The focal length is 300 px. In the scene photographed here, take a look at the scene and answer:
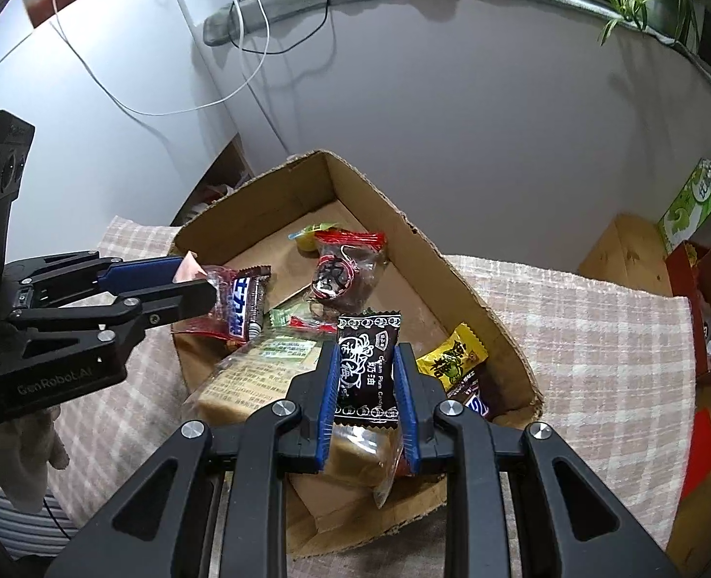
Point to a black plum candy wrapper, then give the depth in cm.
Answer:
(367,371), 11.2 cm

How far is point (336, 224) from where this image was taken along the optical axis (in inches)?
9.29

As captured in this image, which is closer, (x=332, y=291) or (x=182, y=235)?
(x=332, y=291)

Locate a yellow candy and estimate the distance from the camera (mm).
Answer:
(451, 359), 168 mm

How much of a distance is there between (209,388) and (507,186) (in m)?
0.66

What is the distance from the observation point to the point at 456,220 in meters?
0.72

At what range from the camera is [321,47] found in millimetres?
409

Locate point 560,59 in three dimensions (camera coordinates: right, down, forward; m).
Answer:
(0.328, -0.364, 0.284)

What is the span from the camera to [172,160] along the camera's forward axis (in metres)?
0.49

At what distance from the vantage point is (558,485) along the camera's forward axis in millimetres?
45

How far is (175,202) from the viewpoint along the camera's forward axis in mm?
530

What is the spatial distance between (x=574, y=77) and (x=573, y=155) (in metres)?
0.17

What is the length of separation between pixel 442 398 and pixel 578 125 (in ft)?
1.91

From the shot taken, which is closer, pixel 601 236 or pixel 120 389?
pixel 120 389

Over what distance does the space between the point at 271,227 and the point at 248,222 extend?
2.4cm

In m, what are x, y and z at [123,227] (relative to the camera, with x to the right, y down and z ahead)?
(-0.358, -0.090, 0.351)

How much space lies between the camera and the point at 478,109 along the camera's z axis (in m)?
0.44

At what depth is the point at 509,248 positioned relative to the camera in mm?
747

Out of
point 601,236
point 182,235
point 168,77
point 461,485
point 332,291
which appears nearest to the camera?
point 461,485
